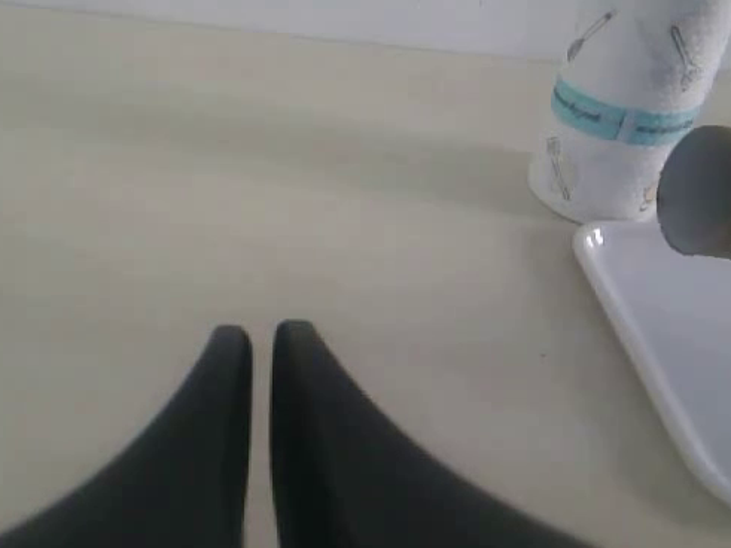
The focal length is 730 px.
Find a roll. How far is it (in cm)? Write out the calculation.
Position in the image: (652, 69)
Edges: (583, 31), (716, 76)
Span in the image = √((716 − 583)² + (76 − 31)²) = 140 px
True span ≈ 7.4 cm
Depth = focal length × true span ÷ span in the image = 730 × 7.4 ÷ 140 = 38.6 cm
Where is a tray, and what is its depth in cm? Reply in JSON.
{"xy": [667, 338], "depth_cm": 35.4}
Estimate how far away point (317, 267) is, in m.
0.38
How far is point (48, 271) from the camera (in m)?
0.37
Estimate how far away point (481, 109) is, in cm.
54.8
